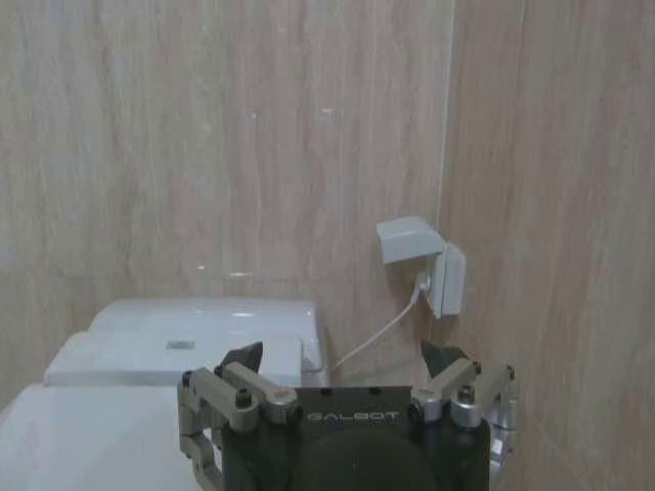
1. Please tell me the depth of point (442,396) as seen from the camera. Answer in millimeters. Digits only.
145
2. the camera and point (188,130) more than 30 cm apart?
yes
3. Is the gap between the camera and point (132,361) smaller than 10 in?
no
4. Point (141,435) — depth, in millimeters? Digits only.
412
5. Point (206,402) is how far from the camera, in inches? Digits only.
6.3
